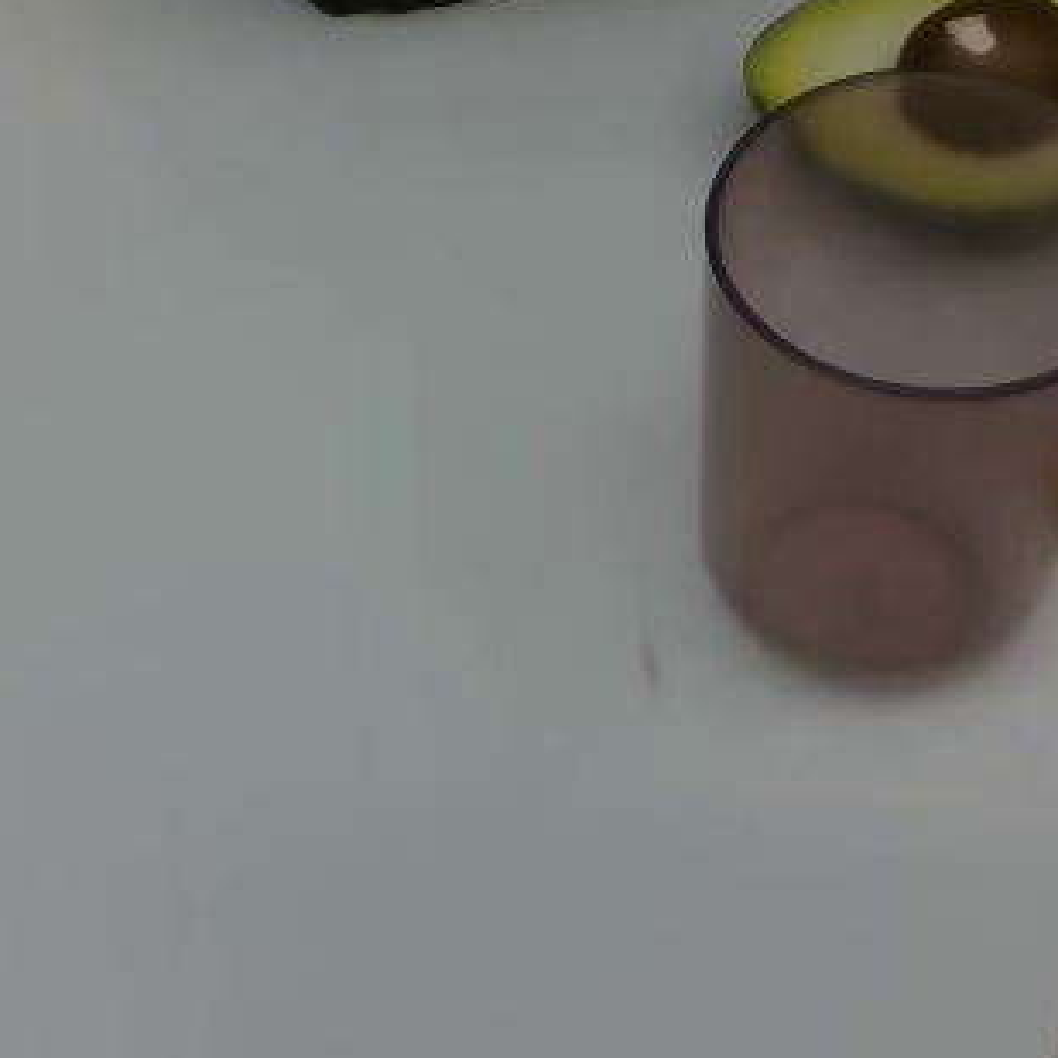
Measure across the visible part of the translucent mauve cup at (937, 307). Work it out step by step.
True span ≈ 10.1 cm
Edges: (927, 670), (944, 75)
Span in pixels = √((944 − 927)² + (670 − 75)²) = 595 px
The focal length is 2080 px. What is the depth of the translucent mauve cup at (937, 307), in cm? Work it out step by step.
Depth = focal length × true span / span in pixels = 2080 × 10.1 / 595 = 35.3 cm
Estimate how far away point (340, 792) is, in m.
0.37
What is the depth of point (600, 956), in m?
0.34
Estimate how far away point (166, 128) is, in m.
0.46
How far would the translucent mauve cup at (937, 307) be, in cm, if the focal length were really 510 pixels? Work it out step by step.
Depth = focal length × true span / span in pixels = 510 × 10.1 / 595 = 8.7 cm
